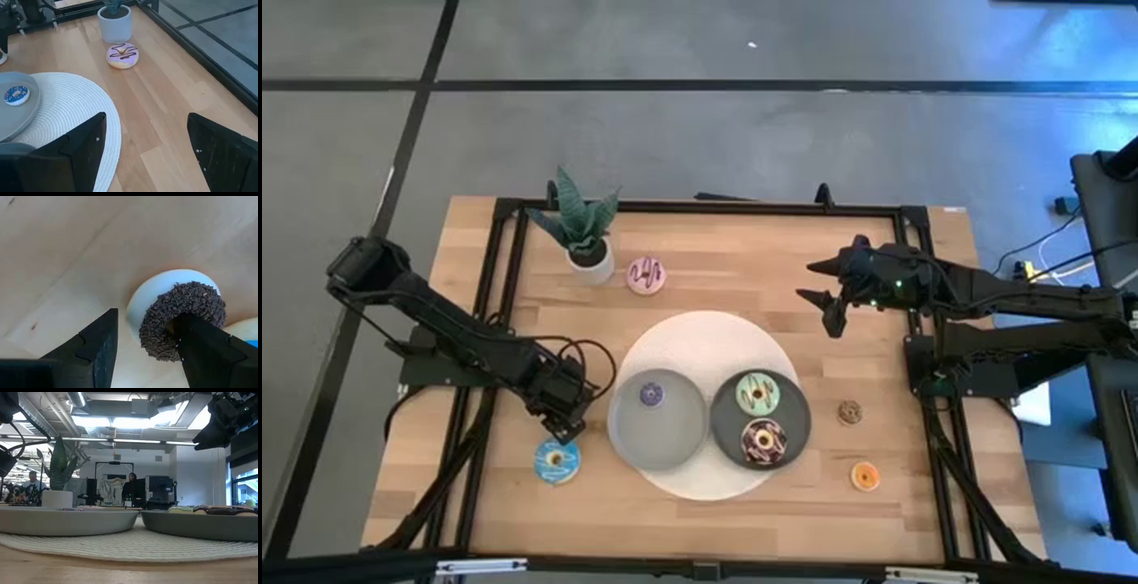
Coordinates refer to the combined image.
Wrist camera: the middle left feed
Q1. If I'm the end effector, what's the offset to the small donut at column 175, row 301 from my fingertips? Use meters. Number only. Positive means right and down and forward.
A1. [0.015, -0.015, -0.012]

